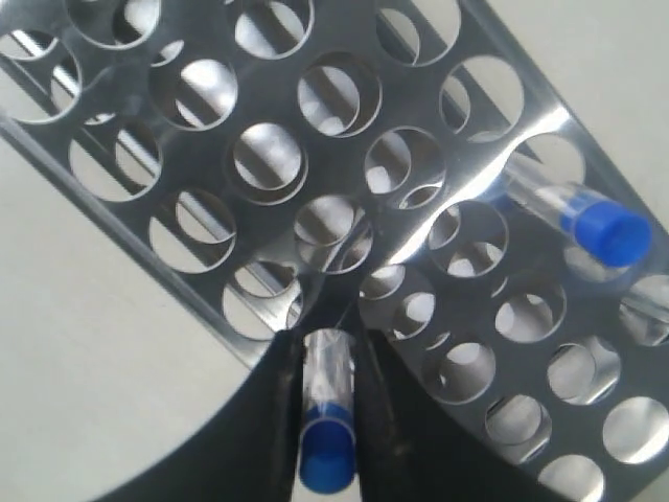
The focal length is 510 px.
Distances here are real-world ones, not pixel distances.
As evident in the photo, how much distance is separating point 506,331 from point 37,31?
142 millimetres

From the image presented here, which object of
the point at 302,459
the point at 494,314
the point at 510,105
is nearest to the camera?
the point at 302,459

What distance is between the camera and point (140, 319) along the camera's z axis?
219 millimetres

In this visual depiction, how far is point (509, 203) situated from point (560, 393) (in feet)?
0.195

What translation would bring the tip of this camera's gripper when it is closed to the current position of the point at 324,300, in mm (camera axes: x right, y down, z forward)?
(-2, -13, 18)

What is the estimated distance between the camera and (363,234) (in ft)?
0.451

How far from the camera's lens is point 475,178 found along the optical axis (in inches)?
5.36

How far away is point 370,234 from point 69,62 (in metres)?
0.085

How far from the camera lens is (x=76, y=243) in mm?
211

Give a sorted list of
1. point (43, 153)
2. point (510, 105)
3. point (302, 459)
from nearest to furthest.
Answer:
point (302, 459) → point (43, 153) → point (510, 105)

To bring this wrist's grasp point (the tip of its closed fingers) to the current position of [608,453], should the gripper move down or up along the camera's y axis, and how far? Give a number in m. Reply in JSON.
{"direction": "down", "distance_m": 0.033}

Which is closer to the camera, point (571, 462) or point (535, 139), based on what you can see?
point (571, 462)

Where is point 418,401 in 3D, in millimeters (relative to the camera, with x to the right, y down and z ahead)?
(14, 28, 86)

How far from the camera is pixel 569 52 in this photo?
22.1 centimetres

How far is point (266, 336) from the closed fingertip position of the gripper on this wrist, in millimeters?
27

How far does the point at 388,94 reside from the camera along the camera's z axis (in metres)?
0.131

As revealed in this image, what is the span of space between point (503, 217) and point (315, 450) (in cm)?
8.1

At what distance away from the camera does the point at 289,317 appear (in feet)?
0.456

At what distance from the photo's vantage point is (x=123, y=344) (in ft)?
0.721

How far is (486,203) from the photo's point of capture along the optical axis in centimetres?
13.8

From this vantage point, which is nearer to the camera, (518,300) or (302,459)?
(302,459)

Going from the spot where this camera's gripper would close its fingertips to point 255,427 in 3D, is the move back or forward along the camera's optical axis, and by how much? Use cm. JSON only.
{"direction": "back", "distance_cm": 4.4}

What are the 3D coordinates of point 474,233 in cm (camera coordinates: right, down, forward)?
(3.8, 0.1, 14.1)

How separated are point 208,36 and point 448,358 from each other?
10.7cm

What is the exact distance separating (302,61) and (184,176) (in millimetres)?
41

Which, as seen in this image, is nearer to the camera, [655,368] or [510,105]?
[655,368]

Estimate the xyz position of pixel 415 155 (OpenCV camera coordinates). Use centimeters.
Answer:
(2.2, -1.9, 13.6)
